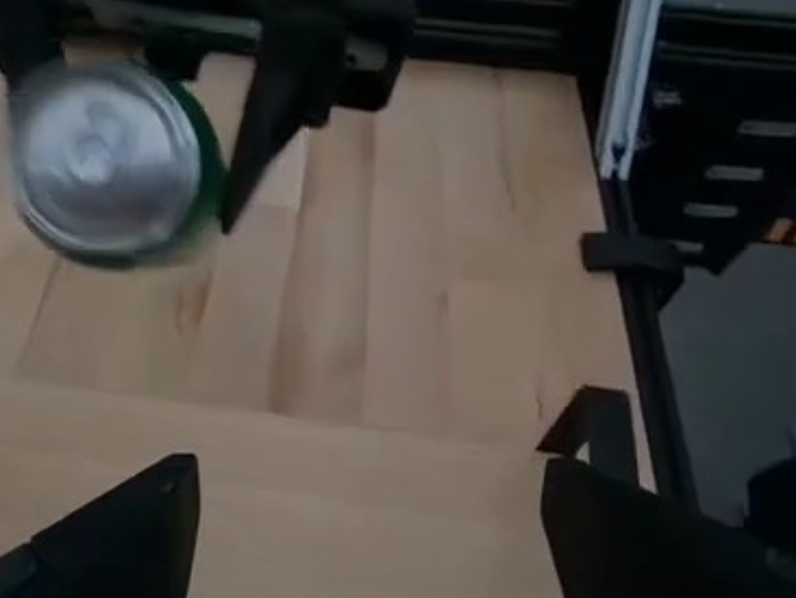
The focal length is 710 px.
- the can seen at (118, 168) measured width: 6.3 centimeters
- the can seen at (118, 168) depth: 20.5 centimeters
